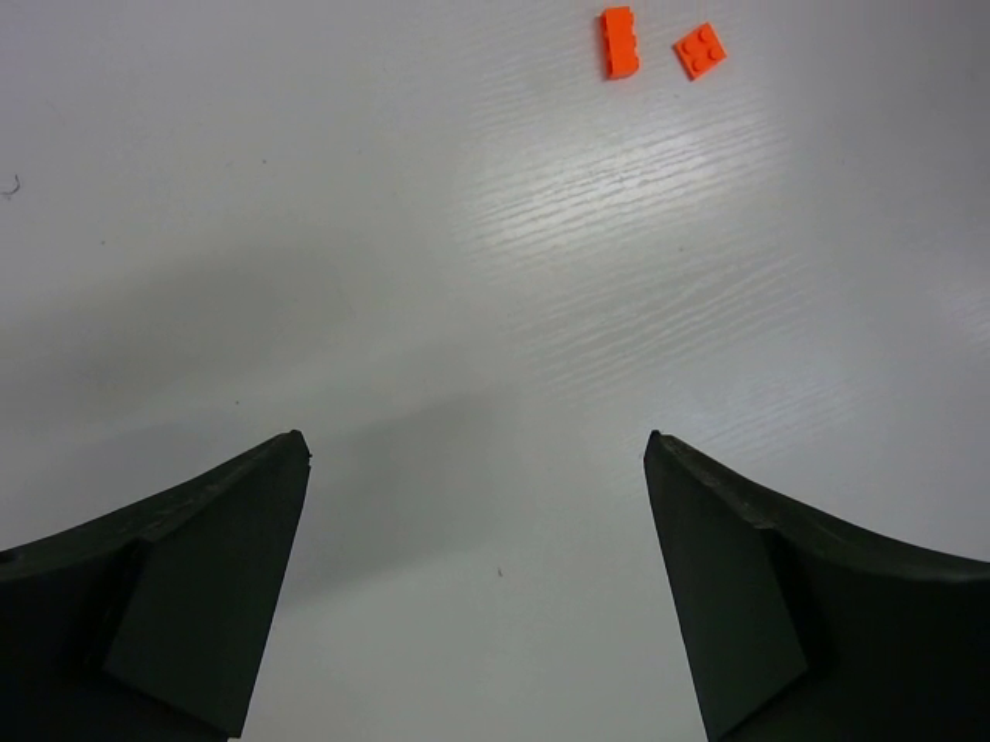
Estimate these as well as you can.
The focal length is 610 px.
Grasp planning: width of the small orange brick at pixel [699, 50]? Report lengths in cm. about 1.7 centimetres
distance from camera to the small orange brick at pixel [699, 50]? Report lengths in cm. about 24.0 centimetres
